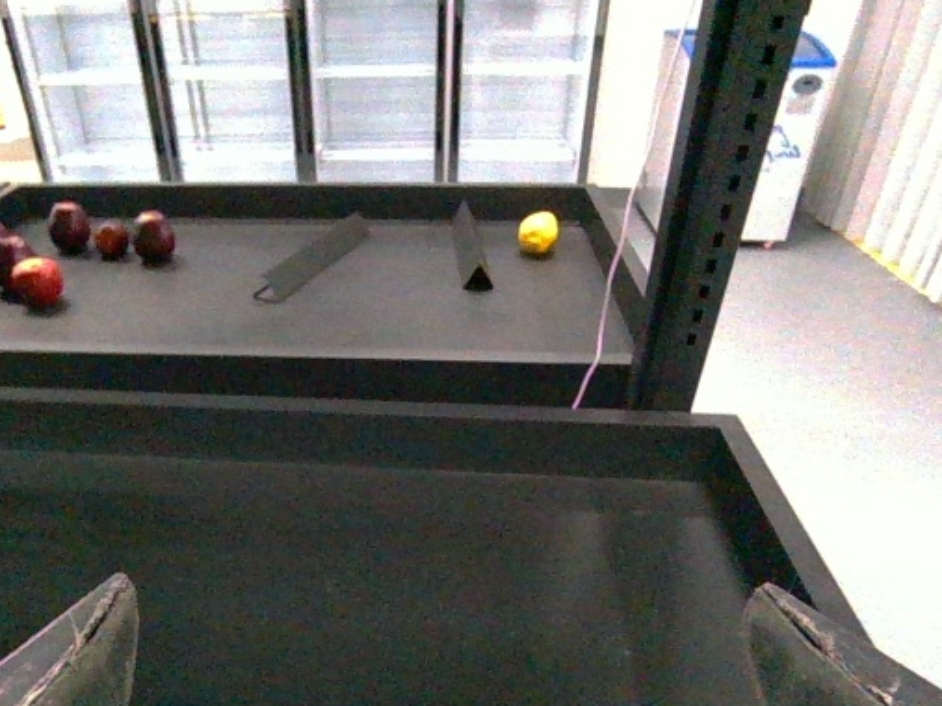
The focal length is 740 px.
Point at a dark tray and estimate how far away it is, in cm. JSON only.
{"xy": [443, 647], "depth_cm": 59.8}
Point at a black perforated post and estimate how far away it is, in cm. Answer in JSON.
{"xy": [747, 28], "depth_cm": 56.8}
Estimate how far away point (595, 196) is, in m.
1.388
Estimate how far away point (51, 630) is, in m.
0.082
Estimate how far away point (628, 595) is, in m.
0.644
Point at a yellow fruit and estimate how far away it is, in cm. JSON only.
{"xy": [537, 229], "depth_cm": 129.2}
